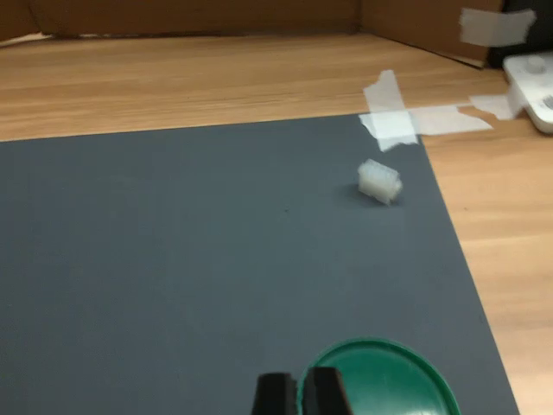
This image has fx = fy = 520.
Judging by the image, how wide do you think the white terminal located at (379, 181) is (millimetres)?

32 millimetres.

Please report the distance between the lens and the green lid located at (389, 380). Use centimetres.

29.5 centimetres.

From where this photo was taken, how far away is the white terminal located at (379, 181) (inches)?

14.4 inches.

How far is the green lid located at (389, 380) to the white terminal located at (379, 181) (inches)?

5.3 inches.

